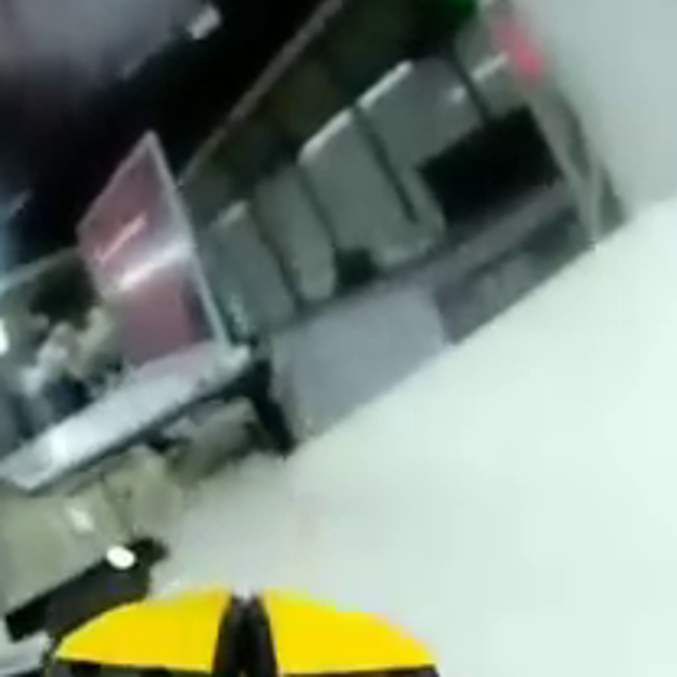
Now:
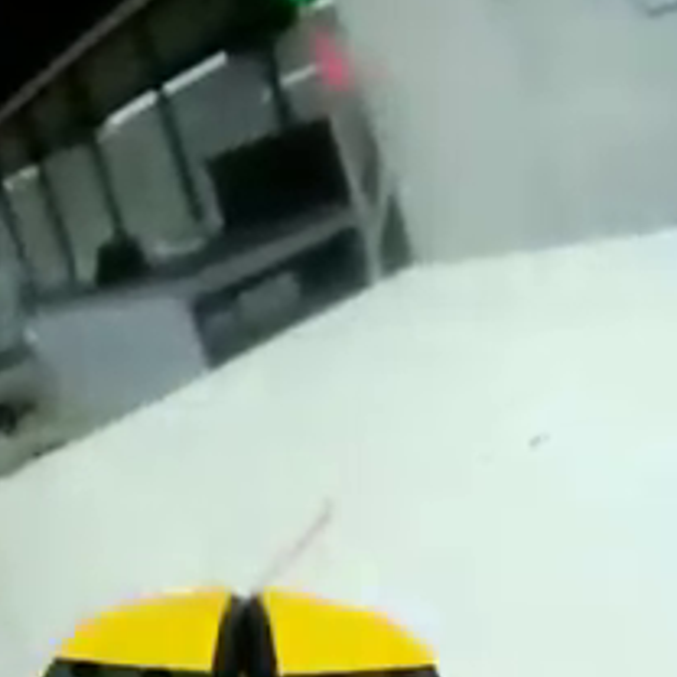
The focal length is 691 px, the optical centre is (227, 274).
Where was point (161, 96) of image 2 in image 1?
[356, 112]
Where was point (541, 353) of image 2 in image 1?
out of view
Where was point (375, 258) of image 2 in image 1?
[595, 225]
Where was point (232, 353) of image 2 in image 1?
[470, 330]
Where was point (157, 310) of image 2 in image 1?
[401, 306]
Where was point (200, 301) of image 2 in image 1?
[440, 292]
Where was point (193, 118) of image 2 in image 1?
[393, 128]
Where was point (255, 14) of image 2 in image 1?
[431, 17]
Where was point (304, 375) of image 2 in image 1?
[583, 301]
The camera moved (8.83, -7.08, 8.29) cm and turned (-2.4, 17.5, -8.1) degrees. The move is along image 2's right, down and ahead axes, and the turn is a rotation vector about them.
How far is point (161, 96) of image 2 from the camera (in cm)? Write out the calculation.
Match in image 1: (356, 112)
Lens distortion: small
With the camera's turn undone = (356, 112) rotated by (2.4, -17.5, 8.1) degrees = (168, 89)
Shift in x = 168 - 161 = 7 px, too small to triangulate
Estimated depth ~ 437.2 cm
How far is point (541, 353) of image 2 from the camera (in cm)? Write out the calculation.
Match in image 1: out of view, so can't triangulate
Estimated depth ~ 56.7 cm
